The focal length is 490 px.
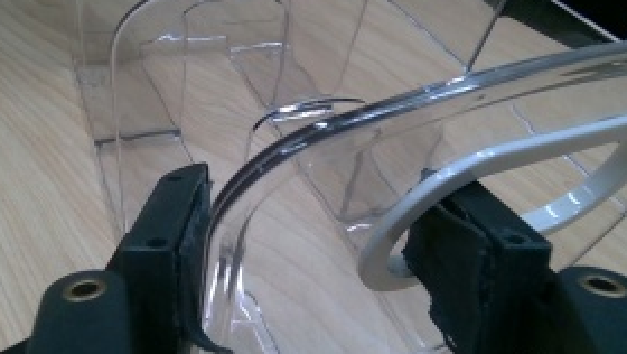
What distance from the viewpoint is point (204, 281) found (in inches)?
3.19

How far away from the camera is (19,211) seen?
0.21 meters

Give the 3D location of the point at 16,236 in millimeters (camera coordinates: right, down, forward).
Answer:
(-128, 26, 198)

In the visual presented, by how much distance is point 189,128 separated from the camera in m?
0.27

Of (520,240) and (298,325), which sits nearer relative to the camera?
(520,240)

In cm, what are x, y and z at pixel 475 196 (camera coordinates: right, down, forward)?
(2.8, 0.3, 8.7)

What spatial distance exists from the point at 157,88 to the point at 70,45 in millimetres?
75

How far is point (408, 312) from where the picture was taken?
0.21 meters

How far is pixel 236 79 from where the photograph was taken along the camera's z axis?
0.986ft

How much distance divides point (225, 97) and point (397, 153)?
0.22 meters

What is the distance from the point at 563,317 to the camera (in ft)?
0.22

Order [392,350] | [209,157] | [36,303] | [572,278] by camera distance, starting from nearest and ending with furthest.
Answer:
[572,278], [36,303], [392,350], [209,157]

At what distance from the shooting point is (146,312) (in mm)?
71

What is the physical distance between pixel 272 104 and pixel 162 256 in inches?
9.04

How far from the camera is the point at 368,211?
0.290ft

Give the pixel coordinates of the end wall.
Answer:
(469, 122)

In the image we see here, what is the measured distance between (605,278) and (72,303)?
73mm

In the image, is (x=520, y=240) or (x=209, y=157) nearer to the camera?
(x=520, y=240)
